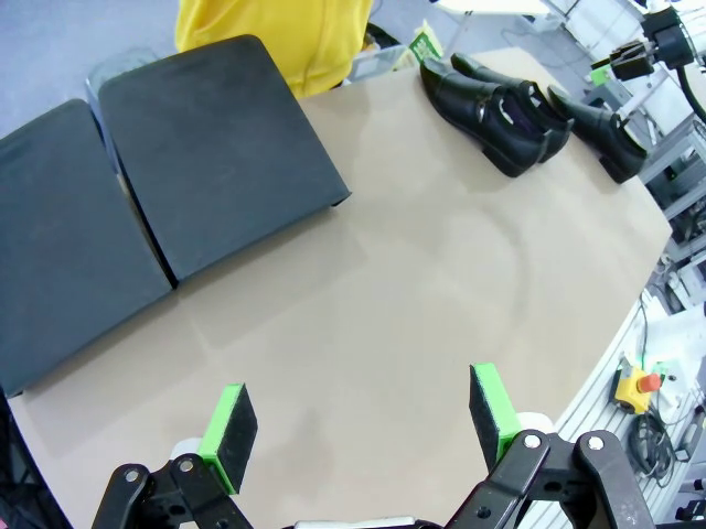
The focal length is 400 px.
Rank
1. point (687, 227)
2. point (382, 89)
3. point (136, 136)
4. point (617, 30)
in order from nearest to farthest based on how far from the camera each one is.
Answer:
1. point (136, 136)
2. point (382, 89)
3. point (687, 227)
4. point (617, 30)

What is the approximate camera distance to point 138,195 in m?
0.357

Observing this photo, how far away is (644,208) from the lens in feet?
2.424

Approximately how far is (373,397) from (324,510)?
0.452 ft

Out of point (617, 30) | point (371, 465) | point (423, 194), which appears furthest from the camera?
point (617, 30)

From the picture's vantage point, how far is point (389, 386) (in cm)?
44.0

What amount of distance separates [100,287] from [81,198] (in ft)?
0.302

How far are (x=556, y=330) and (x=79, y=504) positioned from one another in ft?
2.128

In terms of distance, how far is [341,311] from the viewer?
0.459 metres

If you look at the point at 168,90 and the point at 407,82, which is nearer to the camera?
the point at 168,90

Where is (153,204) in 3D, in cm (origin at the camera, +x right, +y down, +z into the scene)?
(-20.0, -6.5, 36.1)

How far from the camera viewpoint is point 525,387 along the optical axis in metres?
0.485

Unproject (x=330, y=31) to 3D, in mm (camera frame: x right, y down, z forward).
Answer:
(-41, -391, 575)

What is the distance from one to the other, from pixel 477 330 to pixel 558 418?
7.06 inches

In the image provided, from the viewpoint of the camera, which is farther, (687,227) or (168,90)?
(687,227)

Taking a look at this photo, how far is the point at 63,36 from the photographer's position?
1.580 m

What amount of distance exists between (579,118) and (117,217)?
854mm

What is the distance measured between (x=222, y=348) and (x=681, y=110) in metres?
3.737

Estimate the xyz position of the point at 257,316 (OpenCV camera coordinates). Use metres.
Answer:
(-0.107, 0.051, 0.430)

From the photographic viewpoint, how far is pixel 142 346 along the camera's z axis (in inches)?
15.00

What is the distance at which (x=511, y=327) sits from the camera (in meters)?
0.514

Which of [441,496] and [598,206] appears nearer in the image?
[441,496]

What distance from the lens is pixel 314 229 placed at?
0.491 meters
